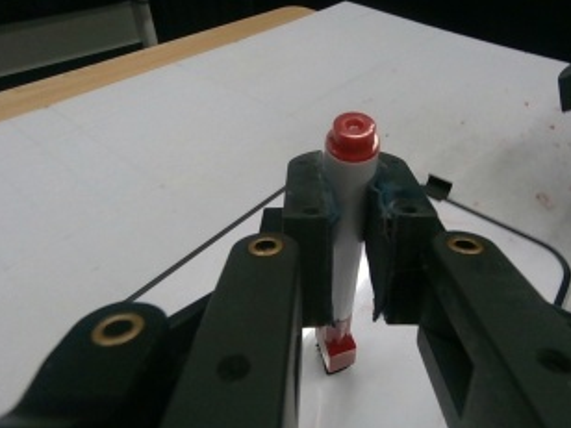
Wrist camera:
Q: Distance of the surface at (115, 258) from the lens? Report lengths in millimetres.
A: 216
Q: Is the surface at (371, 160) in excess of 44 millimetres from the lens?
A: Yes
Q: Is the surface at (499, 154) further back in the scene than the surface at (201, 284)?
A: Yes
Q: What's nearer the camera in this picture, the surface at (4, 82) or the surface at (67, 145)?
A: surface at (67, 145)
